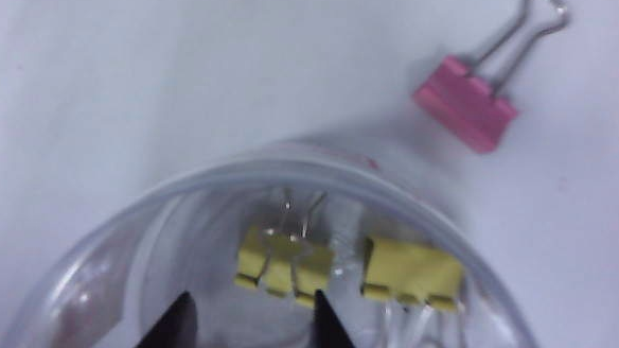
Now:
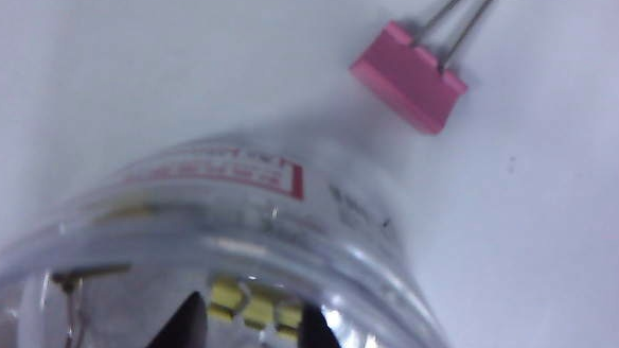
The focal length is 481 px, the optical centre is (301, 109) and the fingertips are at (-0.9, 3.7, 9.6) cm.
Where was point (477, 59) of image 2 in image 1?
[526, 87]
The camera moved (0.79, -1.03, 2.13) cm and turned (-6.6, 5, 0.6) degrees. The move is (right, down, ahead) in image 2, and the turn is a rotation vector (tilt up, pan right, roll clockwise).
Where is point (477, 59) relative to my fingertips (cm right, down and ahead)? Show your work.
Same point in image 1: (526, 87)
Lens distortion: small
With the camera's turn undone = (526, 87) rotated by (6.6, -5, -0.6) degrees = (479, 31)
Disparity in y = 31 - 59 = -28 px
Pixels from centre = 31 - 109 = -78 px
Depth = (focal length * move down - pixels from centre * move ahead) / disparity = (481 * (-1.03) - (-78) * 2.13) / (-28) = (-495.43 - (-166.14)) / (-28) = -329.29 / (-28) = 11.8 cm
Right of the camera = (x - centre x) * depth / focal length = (477 - 301) * 11.8 / 481 = 4.3 cm
Down from the camera = (y - centre y) * depth / focal length = (59 - 109) * 11.8 / 481 = -1.2 cm
From the fingertips = (right, down, depth) - fingertips = (4.3, -1.2, 11.8) - (-0.9, 3.7, 9.6) = (5.2, -4.9, 2.2) cm
Between the fingers? no
